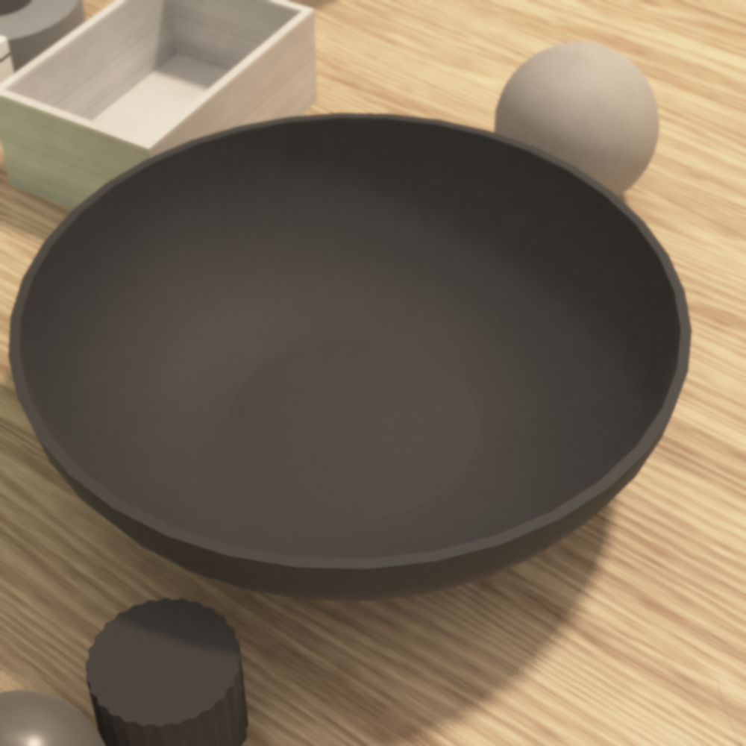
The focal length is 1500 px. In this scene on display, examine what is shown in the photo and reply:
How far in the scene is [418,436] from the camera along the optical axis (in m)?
0.445

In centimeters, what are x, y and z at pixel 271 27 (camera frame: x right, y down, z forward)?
(-3.8, -13.0, 56.5)

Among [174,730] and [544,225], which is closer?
[174,730]

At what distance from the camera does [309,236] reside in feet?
1.610

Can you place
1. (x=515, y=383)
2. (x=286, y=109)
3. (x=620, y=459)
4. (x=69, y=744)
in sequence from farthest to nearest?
(x=286, y=109)
(x=515, y=383)
(x=620, y=459)
(x=69, y=744)

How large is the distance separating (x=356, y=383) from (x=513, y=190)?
0.081 m

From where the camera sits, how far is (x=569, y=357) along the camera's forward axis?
454 millimetres

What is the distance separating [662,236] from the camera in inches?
20.45

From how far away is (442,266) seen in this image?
48.6 centimetres

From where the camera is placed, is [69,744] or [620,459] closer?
[69,744]

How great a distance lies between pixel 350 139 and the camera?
0.486 meters

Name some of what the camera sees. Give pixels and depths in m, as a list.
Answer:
- cap [168,677]: 0.354 m
- tray [150,86]: 0.583 m

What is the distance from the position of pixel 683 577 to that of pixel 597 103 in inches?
6.49

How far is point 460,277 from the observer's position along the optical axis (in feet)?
1.586

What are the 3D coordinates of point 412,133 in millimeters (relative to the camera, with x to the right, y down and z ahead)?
(13, -77, 482)

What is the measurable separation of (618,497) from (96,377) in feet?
0.512

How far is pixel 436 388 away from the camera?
460mm

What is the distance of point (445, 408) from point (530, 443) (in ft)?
0.096
